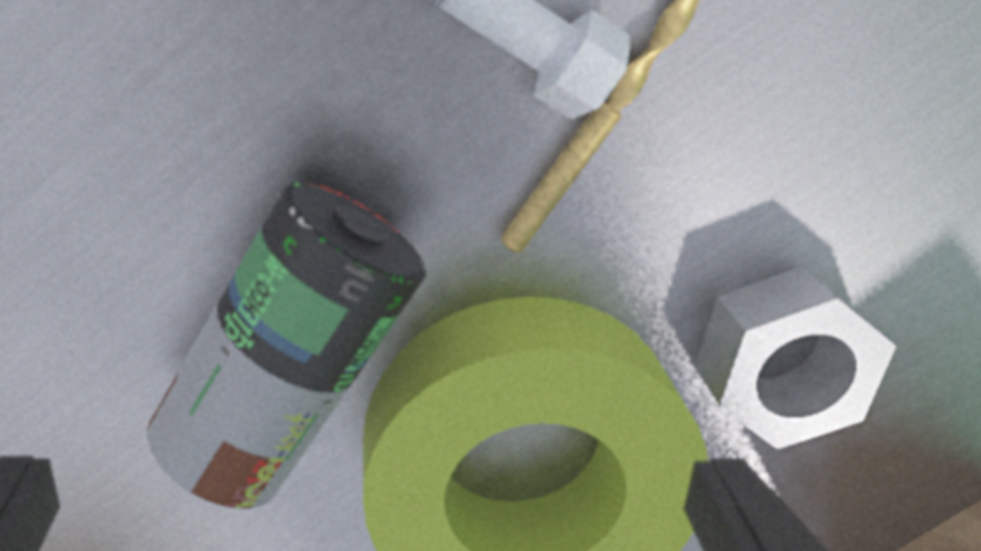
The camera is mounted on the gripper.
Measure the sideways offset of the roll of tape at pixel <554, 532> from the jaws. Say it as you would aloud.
Right three centimetres.
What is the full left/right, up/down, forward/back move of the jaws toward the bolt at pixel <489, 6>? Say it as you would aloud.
Right two centimetres / up four centimetres / forward five centimetres.
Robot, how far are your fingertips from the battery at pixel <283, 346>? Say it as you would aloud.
Four centimetres.
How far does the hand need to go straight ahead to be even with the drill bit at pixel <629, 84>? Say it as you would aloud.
Six centimetres.
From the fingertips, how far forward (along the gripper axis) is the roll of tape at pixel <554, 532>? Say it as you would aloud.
Five centimetres.
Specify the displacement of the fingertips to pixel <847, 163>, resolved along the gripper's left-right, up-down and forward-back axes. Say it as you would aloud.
Right eight centimetres / up two centimetres / forward six centimetres.
